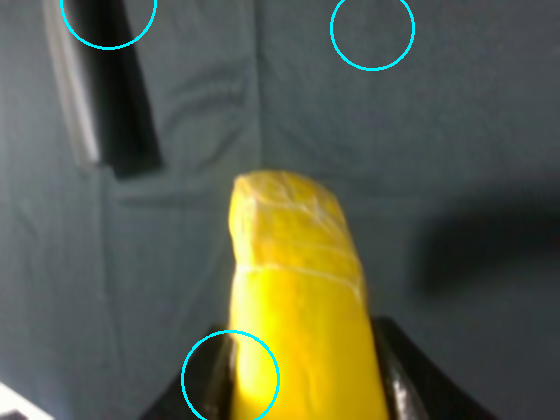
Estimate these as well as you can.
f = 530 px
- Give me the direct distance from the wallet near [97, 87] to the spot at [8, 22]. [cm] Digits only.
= 23.1
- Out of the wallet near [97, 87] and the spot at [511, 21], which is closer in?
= spot at [511, 21]
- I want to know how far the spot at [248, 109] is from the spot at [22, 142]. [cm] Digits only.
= 32.5
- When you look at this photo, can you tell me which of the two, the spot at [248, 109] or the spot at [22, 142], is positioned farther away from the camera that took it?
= spot at [22, 142]
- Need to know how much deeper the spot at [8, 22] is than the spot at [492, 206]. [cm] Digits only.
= 30.0
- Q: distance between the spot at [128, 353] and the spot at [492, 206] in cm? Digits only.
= 33.0
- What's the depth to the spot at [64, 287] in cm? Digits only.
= 51.5
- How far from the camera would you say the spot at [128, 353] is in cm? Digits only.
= 45.0
